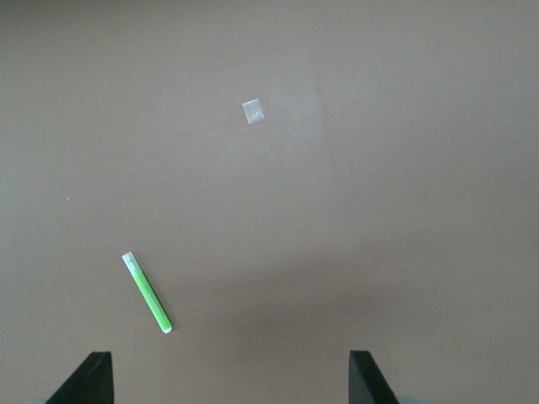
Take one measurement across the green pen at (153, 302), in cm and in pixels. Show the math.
Actual span ≈ 13.3 cm
Opposite edges: (126, 253), (169, 332)
Apparent span = √((169 − 126)² + (332 − 253)²) = 90 px
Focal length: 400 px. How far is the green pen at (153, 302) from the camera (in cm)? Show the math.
Distance = focal length × actual span ÷ apparent span = 400 × 13.3 ÷ 90 = 59.1 cm
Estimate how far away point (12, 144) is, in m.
0.59
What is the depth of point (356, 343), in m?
0.58
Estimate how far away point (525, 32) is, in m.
0.53
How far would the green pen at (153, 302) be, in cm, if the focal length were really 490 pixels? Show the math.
Distance = focal length × actual span ÷ apparent span = 490 × 13.3 ÷ 90 = 72.4 cm
